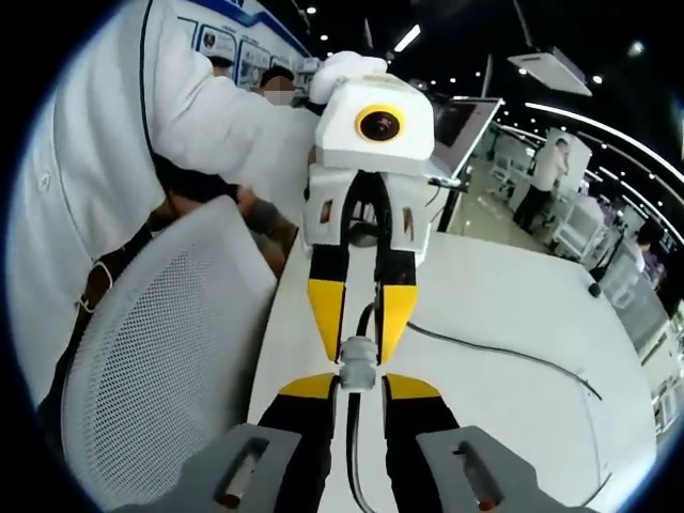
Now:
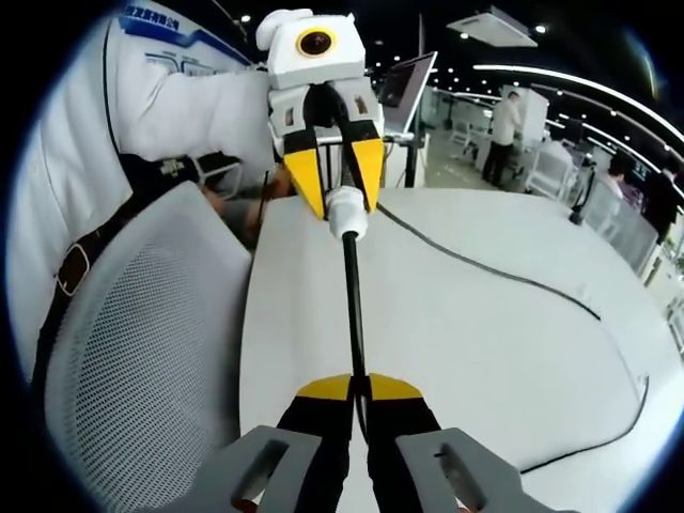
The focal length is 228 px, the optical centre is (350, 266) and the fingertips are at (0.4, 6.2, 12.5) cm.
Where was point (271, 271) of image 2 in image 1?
[295, 303]
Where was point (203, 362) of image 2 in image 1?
[219, 378]
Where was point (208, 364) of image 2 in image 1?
[224, 382]
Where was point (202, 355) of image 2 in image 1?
[218, 375]
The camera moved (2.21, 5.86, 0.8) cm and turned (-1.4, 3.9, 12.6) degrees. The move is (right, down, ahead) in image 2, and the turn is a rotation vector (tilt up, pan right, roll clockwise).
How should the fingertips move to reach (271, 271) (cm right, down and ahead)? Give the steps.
Match in image 1: (295, 303)
Lens distortion: small
With the camera's turn undone = (295, 303) rotated by (1.4, -3.9, -12.6) degrees = (288, 311)
Disparity in y = 311 − 271 = 40 px
Pixels from centre = 311 − 266 = 45 px
Depth = (focal length × move down − pixels from centre × move ahead) ÷ disparity = (228 × 5.86 − 45 × 0.8) ÷ 40 = (1336.08 − 36) ÷ 40 = 1300.08 ÷ 40 = 32.5 cm
Right of the camera ≈ -11.7 cm
Down from the camera ≈ 0.9 cm
Offset = (right, down, depth) − fingertips = (-11.7, 0.9, 32.5) − (0.4, 6.2, 12.5) = (-12.1, -5.3, 20.0) cm
Between the fingers? no
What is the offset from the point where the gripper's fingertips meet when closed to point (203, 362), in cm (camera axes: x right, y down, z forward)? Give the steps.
Match in image 1: (219, 378)
Lens distortion: too large to triangulate
Estimated depth ≈ 19.5 cm
Right of the camera ≈ -16.1 cm
Down from the camera ≈ 10.6 cm
Offset = (right, down, depth) − fingertips = (-16.1, 10.6, 19.5) − (0.4, 6.2, 12.5) = (-16.5, 4.4, 7.0) cm
Between the fingers? no
